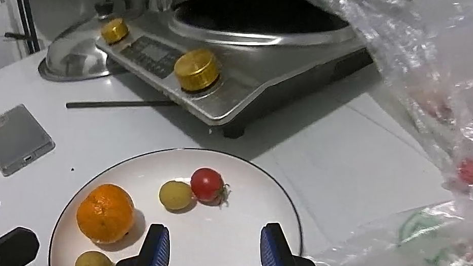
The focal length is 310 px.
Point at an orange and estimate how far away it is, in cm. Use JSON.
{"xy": [107, 210], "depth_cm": 20.7}
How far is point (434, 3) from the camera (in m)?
0.210
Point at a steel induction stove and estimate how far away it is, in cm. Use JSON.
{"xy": [231, 63], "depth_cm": 30.4}
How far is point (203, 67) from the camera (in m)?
0.267
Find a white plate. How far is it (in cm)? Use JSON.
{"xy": [214, 242], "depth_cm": 22.6}
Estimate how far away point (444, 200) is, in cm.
24.1
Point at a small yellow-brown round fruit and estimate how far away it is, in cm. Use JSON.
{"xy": [92, 265], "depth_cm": 18.7}
